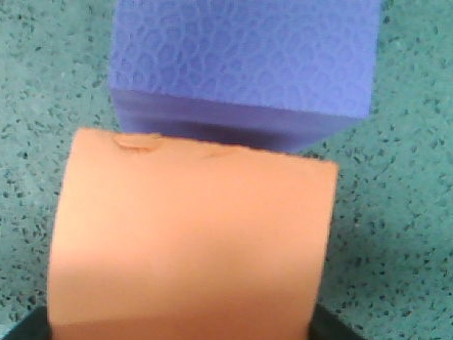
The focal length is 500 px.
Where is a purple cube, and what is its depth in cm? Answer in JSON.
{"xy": [262, 74], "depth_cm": 11.4}
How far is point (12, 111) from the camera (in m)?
0.17
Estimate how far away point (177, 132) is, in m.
0.15
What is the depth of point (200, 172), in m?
0.10
